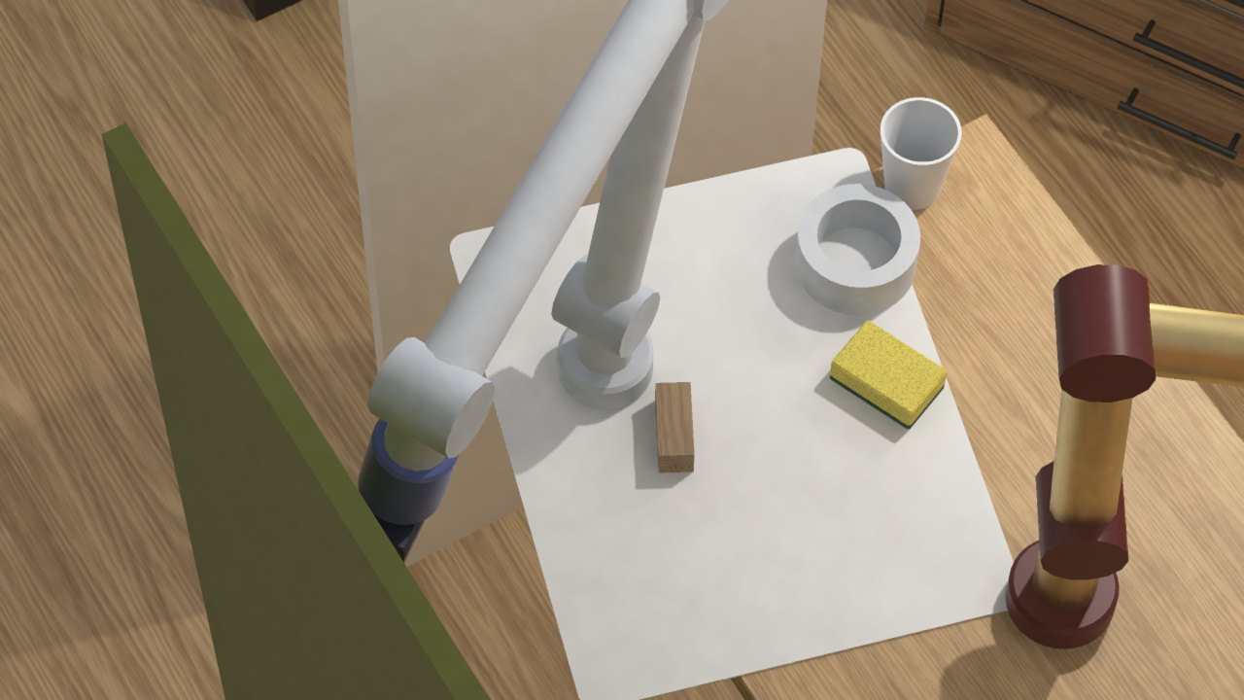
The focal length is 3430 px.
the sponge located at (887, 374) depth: 3.04 m
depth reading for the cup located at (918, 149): 3.17 m
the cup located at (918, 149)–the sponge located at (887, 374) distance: 0.25 m
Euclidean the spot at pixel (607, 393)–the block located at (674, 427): 0.07 m
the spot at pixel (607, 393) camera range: 3.02 m
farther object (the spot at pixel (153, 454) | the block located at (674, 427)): The spot at pixel (153, 454)
